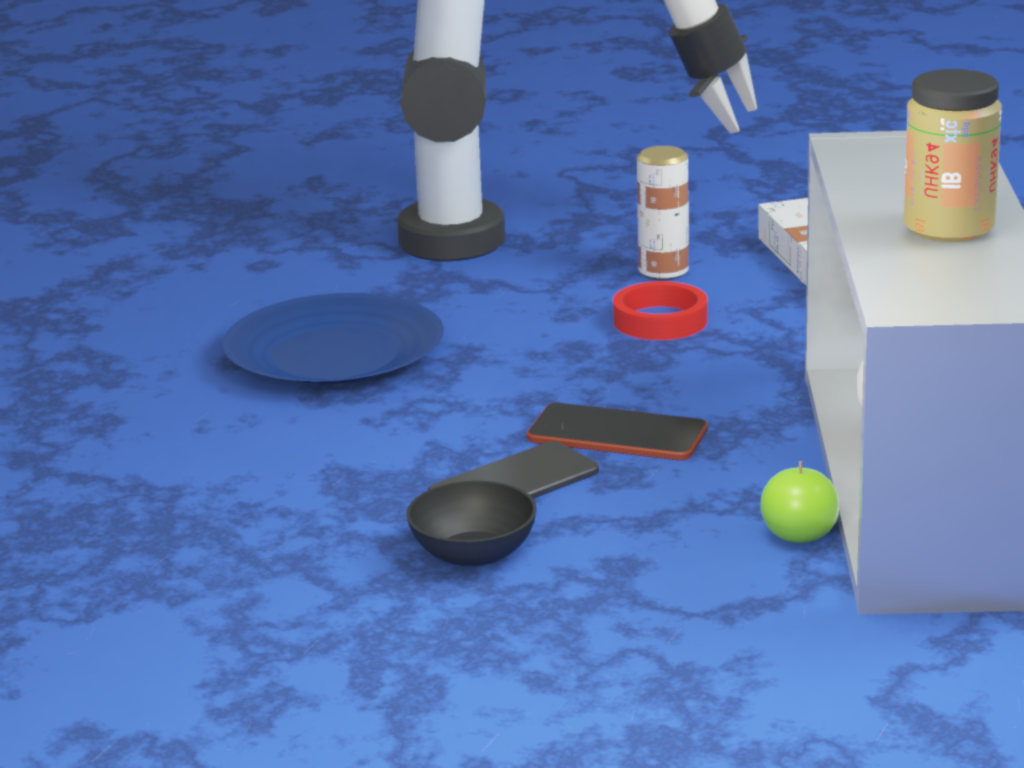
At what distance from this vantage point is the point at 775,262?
245.8 centimetres

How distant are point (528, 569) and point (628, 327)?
481 mm

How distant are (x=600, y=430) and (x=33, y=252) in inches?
31.75

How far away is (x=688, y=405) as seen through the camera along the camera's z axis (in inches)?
84.33

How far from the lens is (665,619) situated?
1.790m

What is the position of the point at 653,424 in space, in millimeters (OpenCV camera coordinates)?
(129, 37, 2089)

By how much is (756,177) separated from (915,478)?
3.338 ft

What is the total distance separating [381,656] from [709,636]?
0.827ft

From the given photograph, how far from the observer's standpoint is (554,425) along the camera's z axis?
209.5 cm

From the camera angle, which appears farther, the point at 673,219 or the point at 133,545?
the point at 673,219

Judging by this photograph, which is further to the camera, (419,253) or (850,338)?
(419,253)

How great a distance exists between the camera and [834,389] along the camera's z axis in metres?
2.128

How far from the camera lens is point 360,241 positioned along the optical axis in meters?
2.561

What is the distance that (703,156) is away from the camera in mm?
2778

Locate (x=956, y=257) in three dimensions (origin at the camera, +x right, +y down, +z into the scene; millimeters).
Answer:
(349, -99, 1803)

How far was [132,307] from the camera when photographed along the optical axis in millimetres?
2410

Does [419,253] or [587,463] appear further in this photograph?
[419,253]
